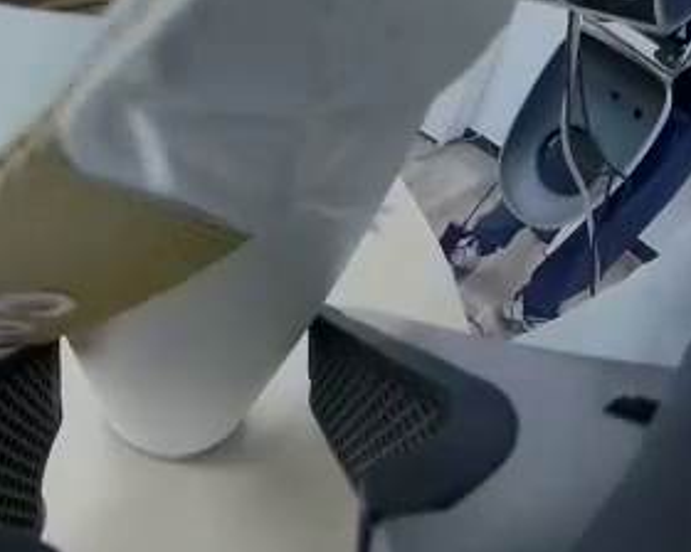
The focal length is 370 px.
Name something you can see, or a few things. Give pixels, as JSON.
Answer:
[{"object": "brown corrugated sleeve", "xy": [28, 252]}, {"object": "white cup-shaped vessel", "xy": [176, 338]}]

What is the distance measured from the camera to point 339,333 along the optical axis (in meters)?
0.094

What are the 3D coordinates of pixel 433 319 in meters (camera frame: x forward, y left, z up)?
(0.238, -0.050, -0.025)

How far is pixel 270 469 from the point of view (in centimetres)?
16.2

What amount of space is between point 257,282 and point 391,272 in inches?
7.59

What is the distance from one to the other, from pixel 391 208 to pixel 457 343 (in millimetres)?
222

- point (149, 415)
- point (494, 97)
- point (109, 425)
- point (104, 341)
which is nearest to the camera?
point (104, 341)

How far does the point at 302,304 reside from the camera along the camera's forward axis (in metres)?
0.075

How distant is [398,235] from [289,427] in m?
0.151

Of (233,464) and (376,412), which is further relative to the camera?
(233,464)

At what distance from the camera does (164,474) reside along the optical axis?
143 millimetres

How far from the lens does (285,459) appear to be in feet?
0.548

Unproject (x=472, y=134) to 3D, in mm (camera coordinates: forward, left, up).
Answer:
(2262, -804, 791)

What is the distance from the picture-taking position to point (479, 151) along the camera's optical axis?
2228 mm

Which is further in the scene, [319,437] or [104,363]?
[319,437]

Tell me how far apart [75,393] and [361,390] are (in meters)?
0.133

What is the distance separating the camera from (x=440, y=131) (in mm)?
2107

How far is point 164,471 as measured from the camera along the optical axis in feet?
0.472
